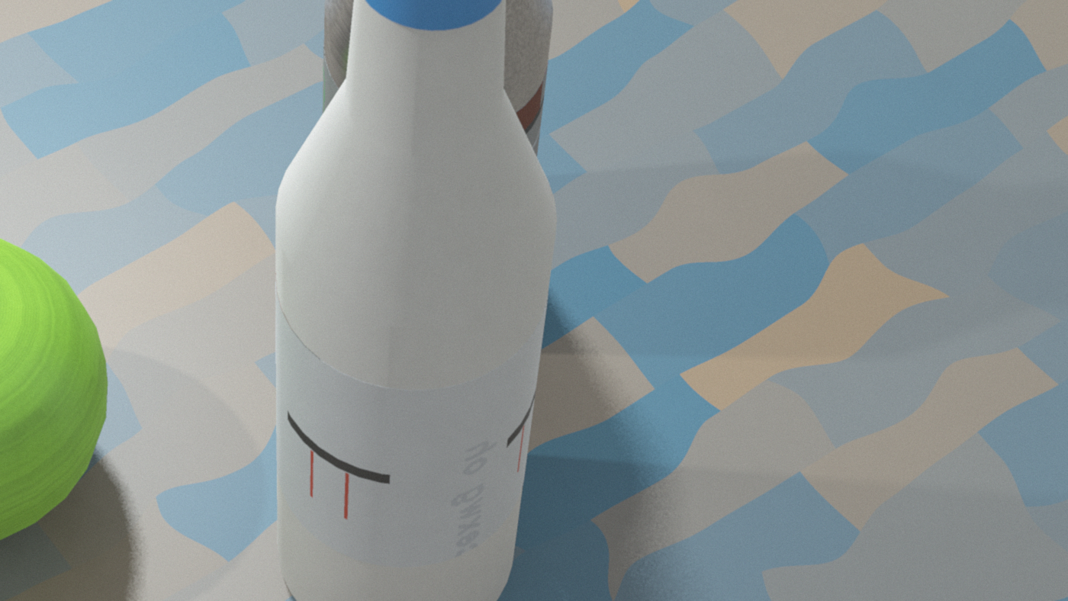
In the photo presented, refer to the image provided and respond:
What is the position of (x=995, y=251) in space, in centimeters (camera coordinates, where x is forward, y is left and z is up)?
(76.9, -12.9, 1.4)

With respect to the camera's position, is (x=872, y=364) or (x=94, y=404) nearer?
(x=94, y=404)

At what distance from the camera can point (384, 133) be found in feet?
1.788

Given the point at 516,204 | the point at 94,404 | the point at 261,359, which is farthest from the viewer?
the point at 261,359

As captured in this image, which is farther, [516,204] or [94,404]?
[94,404]

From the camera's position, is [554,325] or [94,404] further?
[554,325]

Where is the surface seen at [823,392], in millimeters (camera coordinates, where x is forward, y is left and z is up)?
(737, -77, -25)

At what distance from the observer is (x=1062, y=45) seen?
2.677 feet

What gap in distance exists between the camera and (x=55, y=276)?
2.201ft

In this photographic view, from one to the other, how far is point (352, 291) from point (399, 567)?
10.4 cm

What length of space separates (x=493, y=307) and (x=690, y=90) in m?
0.236

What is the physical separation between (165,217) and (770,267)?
16.7 centimetres

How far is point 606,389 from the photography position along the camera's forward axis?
2.404 feet

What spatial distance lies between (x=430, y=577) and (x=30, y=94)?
208 millimetres

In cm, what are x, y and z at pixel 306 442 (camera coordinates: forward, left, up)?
(62.4, 5.2, -3.2)

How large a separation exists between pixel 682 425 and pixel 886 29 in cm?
15.7

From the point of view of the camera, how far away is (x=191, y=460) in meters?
0.710

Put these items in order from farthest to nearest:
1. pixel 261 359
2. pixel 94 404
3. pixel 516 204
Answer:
pixel 261 359 > pixel 94 404 > pixel 516 204

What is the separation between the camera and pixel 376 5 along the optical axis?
51.9 cm

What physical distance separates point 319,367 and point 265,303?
0.488 ft

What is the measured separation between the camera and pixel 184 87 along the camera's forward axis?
0.782 metres

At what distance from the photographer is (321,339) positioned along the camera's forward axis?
1.923ft

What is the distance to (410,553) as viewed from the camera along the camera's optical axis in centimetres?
64.5
